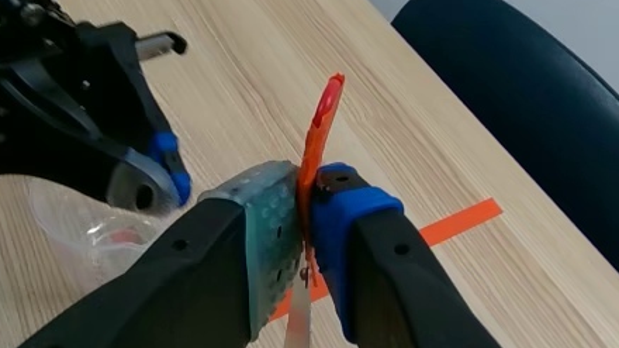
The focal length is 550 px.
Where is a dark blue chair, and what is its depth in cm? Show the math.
Pixel: (547, 131)
Opposite edges: (516, 159), (602, 80)
Span in the image = √((602 - 516)² + (159 - 80)²) = 117 px
True span ≈ 12.3 cm
Depth = focal length × true span / span in the image = 550 × 12.3 / 117 = 57.8 cm
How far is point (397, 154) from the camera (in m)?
0.556
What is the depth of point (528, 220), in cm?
53.9
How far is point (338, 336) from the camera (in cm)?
41.9
